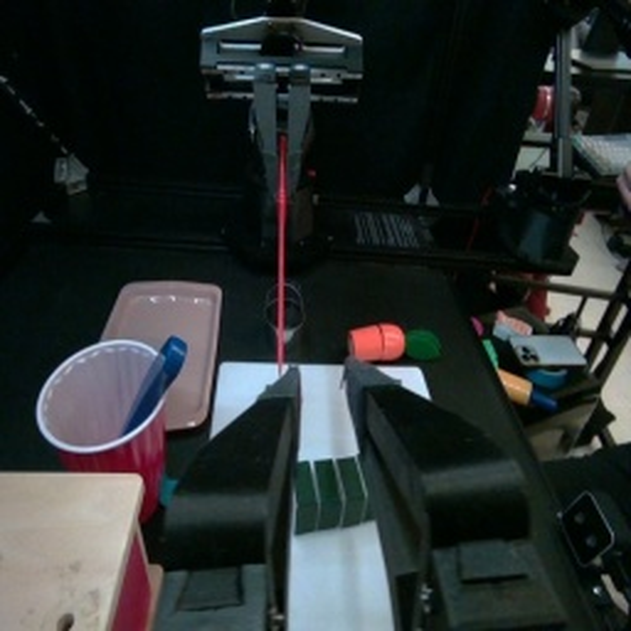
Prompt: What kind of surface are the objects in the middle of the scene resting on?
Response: A black tabletop

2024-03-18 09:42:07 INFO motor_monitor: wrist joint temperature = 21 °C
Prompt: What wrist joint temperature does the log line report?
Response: The log line reports a wrist joint temperature of 21 °C.

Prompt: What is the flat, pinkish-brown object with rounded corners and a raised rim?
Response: A tray

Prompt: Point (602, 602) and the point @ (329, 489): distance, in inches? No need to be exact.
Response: 11

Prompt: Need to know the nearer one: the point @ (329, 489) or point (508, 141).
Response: point @ (329, 489)

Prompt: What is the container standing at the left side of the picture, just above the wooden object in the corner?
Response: A red plastic cup

